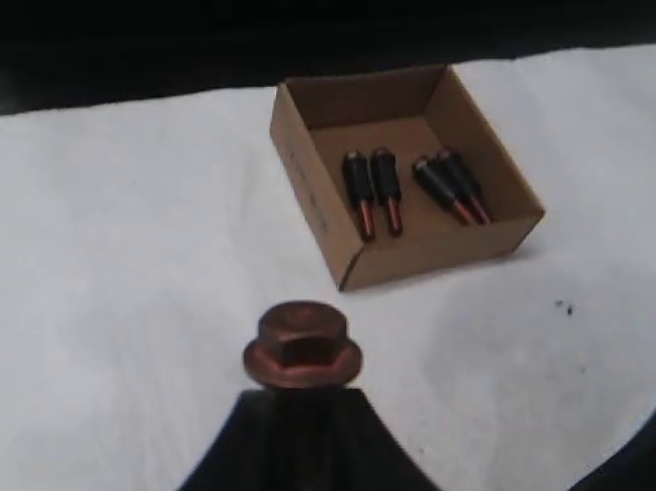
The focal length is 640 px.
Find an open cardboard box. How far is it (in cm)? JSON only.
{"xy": [314, 187], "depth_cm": 42.6}
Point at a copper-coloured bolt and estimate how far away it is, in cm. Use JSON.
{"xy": [304, 347], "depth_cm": 10.1}
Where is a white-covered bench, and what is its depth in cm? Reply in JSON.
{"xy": [75, 303], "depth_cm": 38.3}
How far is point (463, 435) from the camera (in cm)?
38.7
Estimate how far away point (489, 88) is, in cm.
57.1
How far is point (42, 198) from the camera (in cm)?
41.8
